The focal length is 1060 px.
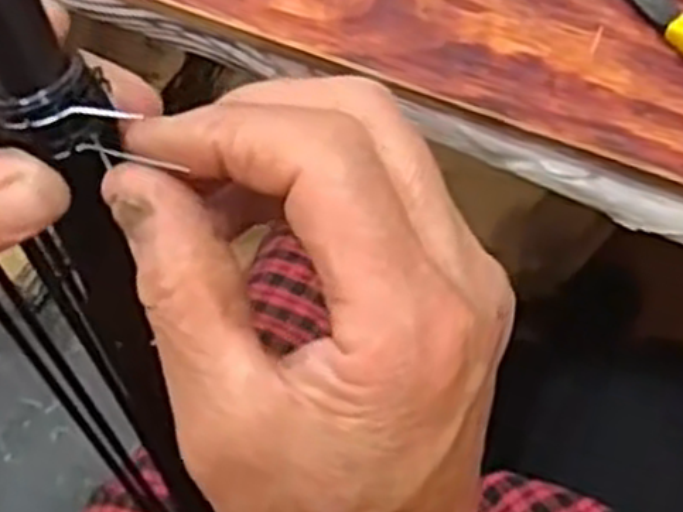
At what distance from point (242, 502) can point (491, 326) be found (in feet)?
0.211

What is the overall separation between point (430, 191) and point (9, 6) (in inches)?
3.88

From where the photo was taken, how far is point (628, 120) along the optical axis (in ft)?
1.327

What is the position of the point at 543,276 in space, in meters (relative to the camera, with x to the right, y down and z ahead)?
(0.210, 0.019, 1.112)

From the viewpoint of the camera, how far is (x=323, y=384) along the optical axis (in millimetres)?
226

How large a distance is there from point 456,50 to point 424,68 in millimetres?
15

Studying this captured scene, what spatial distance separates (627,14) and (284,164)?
0.254m

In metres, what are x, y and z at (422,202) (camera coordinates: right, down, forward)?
(0.018, -0.012, 0.236)

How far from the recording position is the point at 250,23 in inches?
16.92

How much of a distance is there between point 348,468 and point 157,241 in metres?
0.061

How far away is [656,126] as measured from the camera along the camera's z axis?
40.3 centimetres

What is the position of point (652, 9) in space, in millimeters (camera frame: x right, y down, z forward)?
(122, -97, 408)

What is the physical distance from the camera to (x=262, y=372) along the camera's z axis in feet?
0.743

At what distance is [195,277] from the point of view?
0.225 m

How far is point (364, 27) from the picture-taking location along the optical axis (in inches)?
16.76

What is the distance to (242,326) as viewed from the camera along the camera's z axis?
23.1cm

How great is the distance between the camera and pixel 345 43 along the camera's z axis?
0.423m
